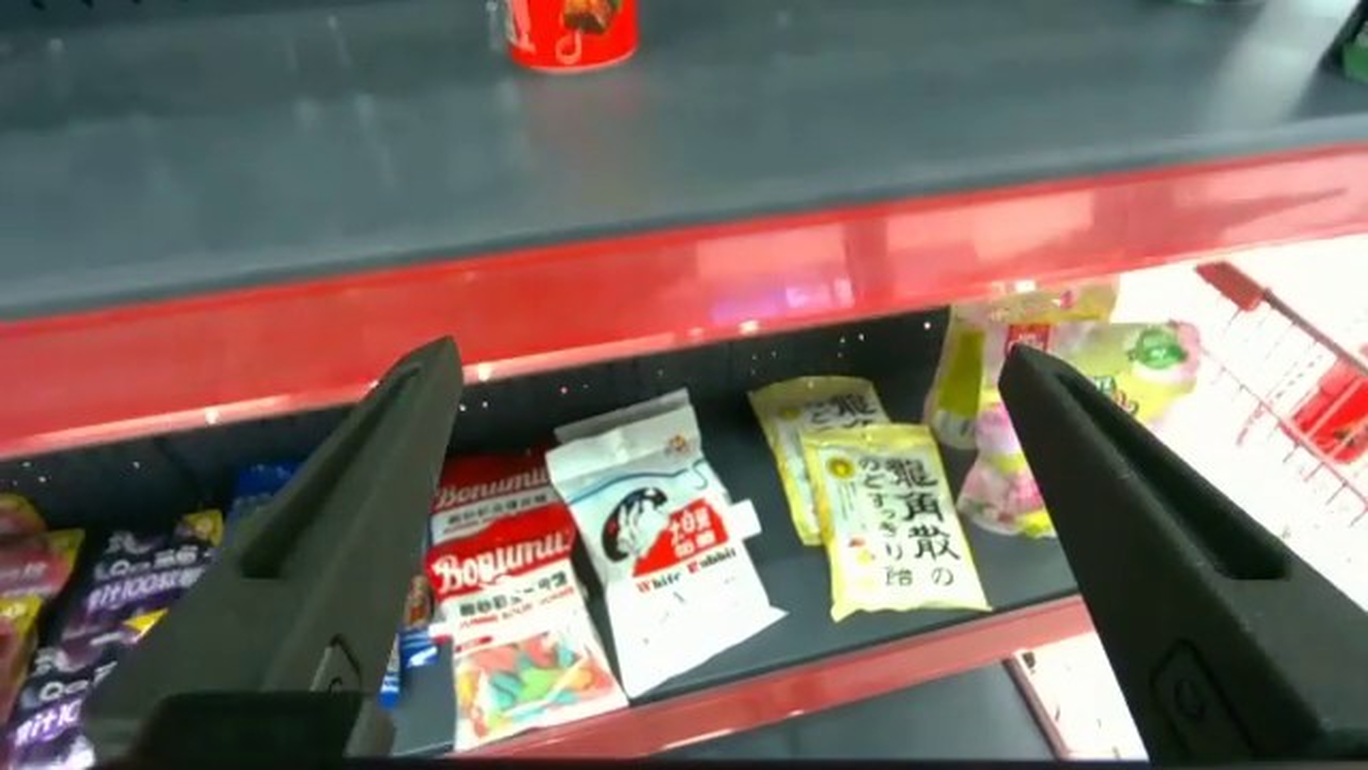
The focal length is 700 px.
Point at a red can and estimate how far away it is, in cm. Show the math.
Pixel: (571, 35)
Endpoints: (507, 36), (635, 36)
Size in pixels = 635 - 507 = 128 px
Actual size: about 6.3 cm
Depth = focal length * actual size / size in pixels = 700 * 6.3 / 128 = 34.5 cm
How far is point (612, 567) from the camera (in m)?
0.57
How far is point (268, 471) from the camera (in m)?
0.64
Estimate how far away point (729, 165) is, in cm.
26.7
